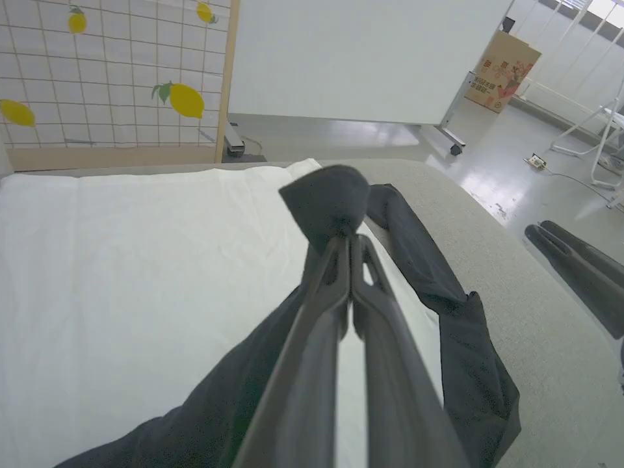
Question: If you measured from the camera, how much farther would the surface at (543,28) be than the surface at (53,109)?
Answer: 1.734 m.

Question: Say which is more distant from the camera: the surface at (223,242) or the surface at (61,405).
Answer: The surface at (223,242).

Question: Which sits closer to the camera, the surface at (557,62) or the surface at (32,60), in this frame?
Answer: The surface at (32,60).

Question: At what distance from the camera does the surface at (495,243) appear?
Answer: 0.500 m.

Question: Say how far the surface at (543,28) is from the surface at (53,109).
Answer: 3.406 m.

Question: What's the length of the vector from the surface at (61,405) to the surface at (557,62)?
Answer: 3.663 m.

Question: how far between the surface at (32,60) and the surface at (223,242)
Answer: 0.649 m.

